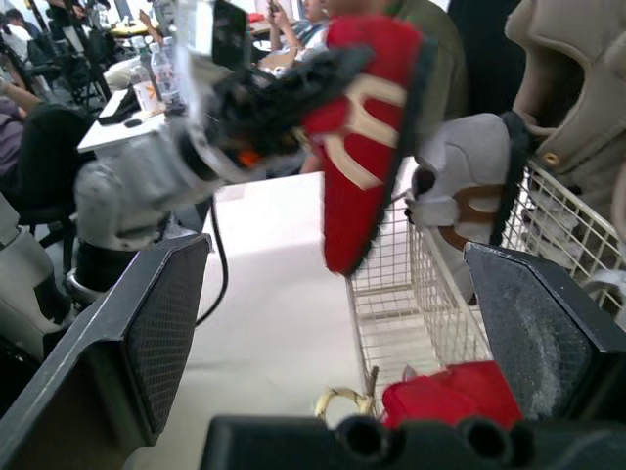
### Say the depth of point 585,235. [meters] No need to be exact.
approx. 0.22 meters

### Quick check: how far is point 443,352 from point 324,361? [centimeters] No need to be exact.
approx. 11 centimeters

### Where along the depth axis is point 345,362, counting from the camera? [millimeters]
approx. 343 millimeters

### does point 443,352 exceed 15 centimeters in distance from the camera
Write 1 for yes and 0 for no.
1

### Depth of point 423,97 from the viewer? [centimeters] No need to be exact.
approx. 18 centimeters

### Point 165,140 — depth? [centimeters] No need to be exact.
approx. 28 centimeters

